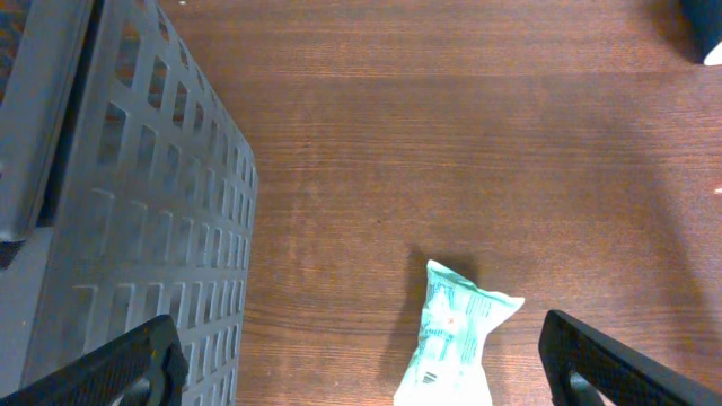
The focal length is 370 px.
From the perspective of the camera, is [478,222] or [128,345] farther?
[478,222]

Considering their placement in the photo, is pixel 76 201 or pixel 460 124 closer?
pixel 76 201

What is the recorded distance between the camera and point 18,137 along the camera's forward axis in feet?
0.375

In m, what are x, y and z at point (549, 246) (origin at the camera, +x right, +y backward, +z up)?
(0.179, -0.349, -0.041)

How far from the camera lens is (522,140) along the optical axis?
1.224 ft

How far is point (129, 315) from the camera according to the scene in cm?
15.9

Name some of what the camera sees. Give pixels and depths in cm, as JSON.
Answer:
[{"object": "basket", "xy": [124, 214], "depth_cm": 15.5}]

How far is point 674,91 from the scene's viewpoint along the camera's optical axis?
37.1cm

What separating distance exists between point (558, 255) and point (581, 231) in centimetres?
3.2

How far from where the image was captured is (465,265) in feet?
1.153

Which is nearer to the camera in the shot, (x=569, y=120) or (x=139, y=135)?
(x=139, y=135)

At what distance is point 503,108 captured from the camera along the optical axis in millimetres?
382

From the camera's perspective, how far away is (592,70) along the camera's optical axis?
38.3 centimetres

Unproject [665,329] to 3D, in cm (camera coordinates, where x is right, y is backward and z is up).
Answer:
(27.2, -32.6, -11.3)

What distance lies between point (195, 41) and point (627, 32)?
484 millimetres

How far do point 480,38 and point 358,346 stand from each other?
0.348 metres

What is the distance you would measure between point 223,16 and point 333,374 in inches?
16.47

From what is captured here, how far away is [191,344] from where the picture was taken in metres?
0.225
